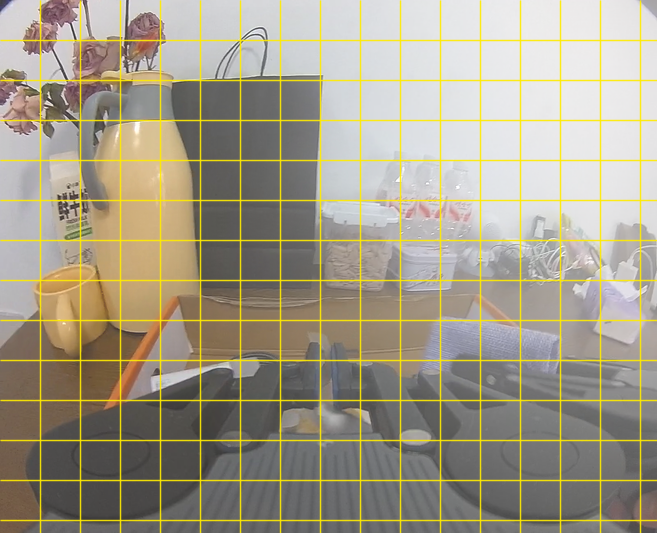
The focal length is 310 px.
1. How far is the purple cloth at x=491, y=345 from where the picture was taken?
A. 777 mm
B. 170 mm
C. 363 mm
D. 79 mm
B. 170 mm
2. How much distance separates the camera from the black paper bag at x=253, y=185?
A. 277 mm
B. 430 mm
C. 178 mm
B. 430 mm
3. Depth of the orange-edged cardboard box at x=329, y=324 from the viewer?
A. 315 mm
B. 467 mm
A. 315 mm
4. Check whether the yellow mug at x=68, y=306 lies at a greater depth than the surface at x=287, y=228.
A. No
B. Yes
A. No
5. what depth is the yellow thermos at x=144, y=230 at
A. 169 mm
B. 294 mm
B. 294 mm
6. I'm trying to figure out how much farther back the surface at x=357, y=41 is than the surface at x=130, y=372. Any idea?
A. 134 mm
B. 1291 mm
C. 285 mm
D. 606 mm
C. 285 mm
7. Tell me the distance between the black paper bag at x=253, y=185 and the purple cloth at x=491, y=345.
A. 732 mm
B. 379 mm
B. 379 mm
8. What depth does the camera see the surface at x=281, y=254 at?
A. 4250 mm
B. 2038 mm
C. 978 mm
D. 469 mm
D. 469 mm
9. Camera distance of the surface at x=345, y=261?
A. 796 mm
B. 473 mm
B. 473 mm
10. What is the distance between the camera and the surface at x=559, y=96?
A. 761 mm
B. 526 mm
B. 526 mm
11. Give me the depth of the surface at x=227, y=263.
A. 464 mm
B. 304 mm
A. 464 mm
